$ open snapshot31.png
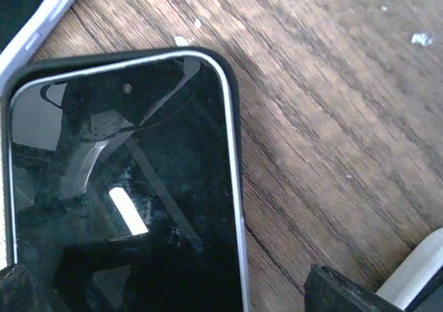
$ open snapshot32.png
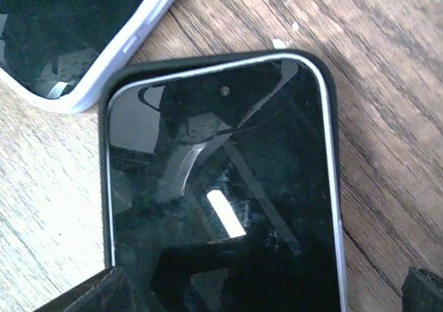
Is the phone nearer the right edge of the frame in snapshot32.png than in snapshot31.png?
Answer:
yes
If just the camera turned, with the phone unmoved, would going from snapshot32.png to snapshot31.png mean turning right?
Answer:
yes
